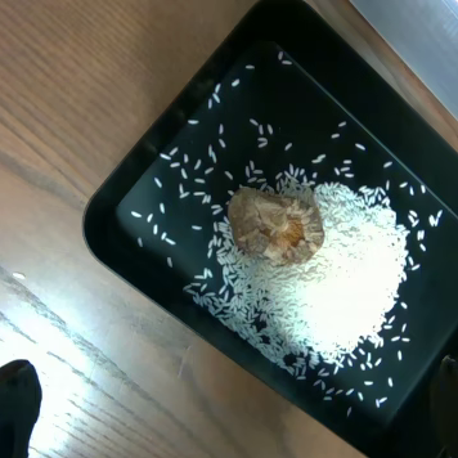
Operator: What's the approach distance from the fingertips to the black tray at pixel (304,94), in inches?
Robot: Approx. 8.8 inches
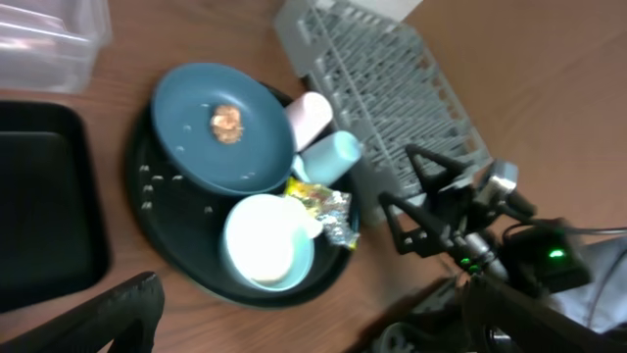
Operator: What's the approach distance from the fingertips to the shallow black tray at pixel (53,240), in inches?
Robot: Approx. 6.5 inches
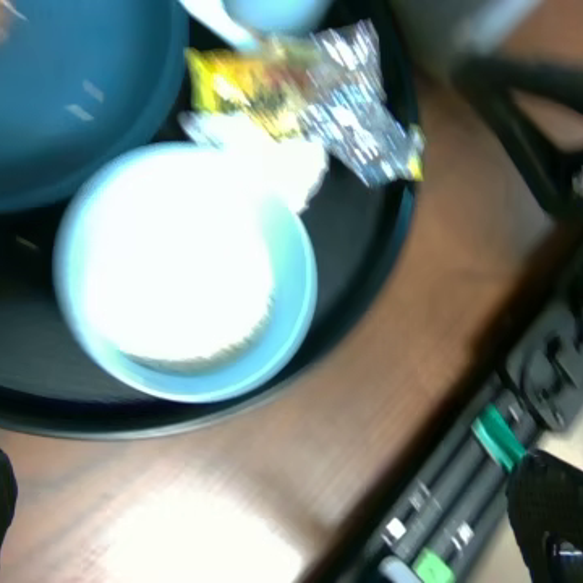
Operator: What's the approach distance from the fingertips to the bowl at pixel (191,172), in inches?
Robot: Approx. 7.4 inches
